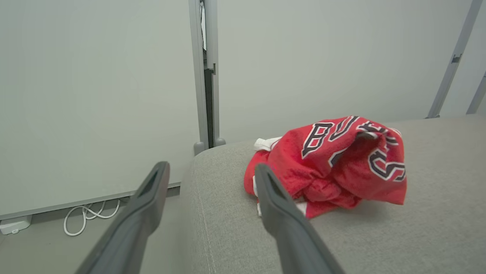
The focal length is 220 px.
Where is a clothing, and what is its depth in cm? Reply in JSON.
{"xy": [330, 164], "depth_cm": 24.5}
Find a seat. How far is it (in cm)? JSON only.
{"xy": [397, 256], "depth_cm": 22.6}
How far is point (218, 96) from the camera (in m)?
0.72
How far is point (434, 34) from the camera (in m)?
0.79
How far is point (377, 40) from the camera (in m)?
0.75
